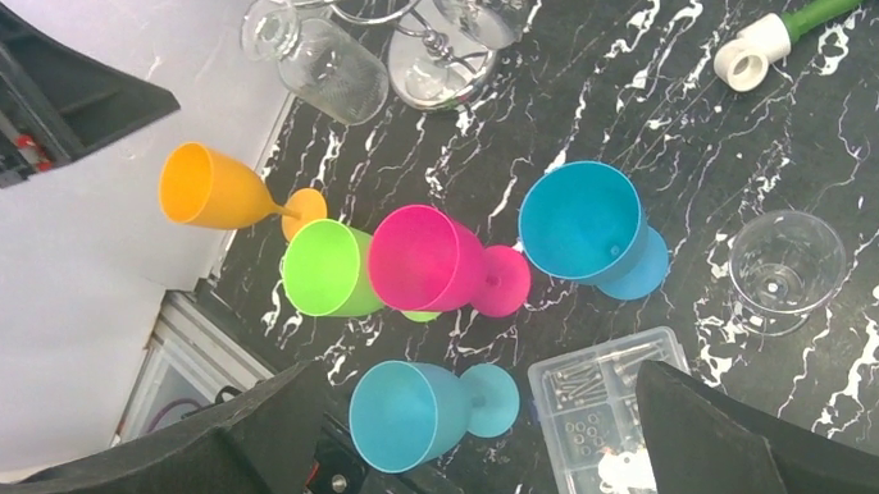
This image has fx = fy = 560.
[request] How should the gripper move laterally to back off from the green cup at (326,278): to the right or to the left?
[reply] right
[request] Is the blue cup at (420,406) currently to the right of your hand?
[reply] no
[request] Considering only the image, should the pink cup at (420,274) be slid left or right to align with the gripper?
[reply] right
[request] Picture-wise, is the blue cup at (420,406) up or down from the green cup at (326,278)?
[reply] down
